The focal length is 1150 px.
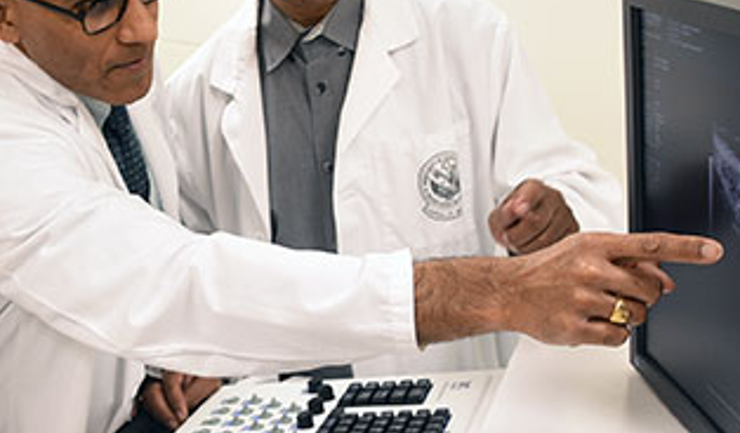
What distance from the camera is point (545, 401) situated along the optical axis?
4.02ft

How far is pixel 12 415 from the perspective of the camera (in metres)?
1.41

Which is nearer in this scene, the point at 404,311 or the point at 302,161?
the point at 404,311

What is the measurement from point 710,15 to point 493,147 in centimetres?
86

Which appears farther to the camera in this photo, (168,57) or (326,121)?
(168,57)

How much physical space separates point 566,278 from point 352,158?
74cm

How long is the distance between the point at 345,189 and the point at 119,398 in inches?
21.0

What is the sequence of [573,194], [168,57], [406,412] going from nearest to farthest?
1. [406,412]
2. [573,194]
3. [168,57]

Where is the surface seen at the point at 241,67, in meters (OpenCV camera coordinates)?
(-0.21, -0.24, 1.86)

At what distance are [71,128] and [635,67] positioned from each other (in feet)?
2.21

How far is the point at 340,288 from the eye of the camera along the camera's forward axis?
119 cm

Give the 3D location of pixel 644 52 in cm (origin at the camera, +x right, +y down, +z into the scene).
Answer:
(26, -16, 117)

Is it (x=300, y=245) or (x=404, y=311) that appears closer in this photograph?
(x=404, y=311)

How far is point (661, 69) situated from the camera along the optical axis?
113 centimetres

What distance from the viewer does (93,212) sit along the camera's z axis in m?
1.24

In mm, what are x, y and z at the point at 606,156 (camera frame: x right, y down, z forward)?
(439, -112, 2242)

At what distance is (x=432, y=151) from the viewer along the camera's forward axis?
1807mm

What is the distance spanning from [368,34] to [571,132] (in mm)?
623

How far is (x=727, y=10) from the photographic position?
0.94 metres

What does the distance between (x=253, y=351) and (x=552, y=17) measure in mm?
1284

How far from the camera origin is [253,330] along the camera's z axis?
1196 millimetres

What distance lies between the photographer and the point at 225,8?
124 inches

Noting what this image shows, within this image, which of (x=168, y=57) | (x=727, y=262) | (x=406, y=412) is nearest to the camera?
(x=727, y=262)
